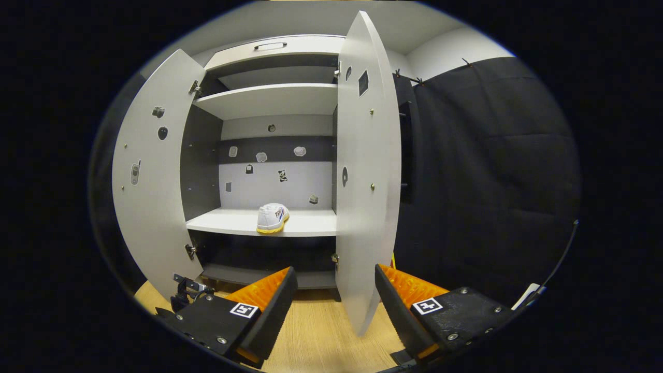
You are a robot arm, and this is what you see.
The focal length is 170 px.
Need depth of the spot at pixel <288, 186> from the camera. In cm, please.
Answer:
65.8 cm.
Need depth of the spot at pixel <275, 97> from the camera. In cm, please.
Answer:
43.4 cm.
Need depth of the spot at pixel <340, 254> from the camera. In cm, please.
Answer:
36.0 cm.
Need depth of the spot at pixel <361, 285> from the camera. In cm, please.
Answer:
21.2 cm.
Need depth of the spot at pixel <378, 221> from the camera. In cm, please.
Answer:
16.7 cm.
